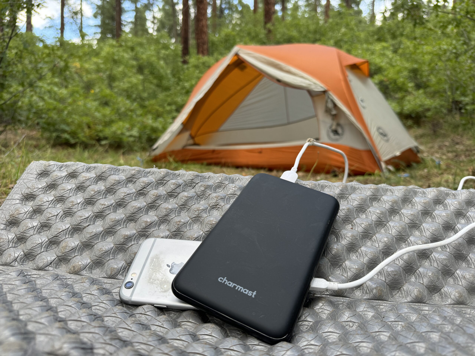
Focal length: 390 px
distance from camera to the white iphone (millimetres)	297
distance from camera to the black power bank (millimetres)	270
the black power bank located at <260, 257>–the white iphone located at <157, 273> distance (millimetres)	84
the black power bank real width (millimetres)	79
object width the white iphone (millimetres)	61
